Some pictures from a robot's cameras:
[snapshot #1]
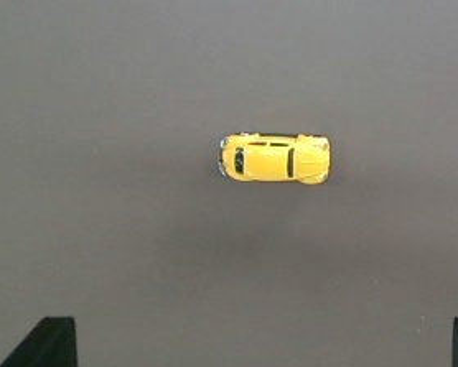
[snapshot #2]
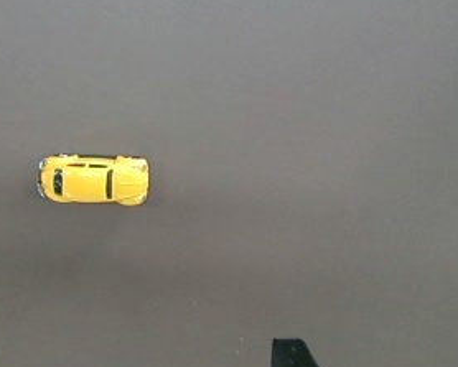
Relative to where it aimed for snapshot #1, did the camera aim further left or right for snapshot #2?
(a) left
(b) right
b
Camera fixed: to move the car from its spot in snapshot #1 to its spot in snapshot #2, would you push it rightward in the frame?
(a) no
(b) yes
a
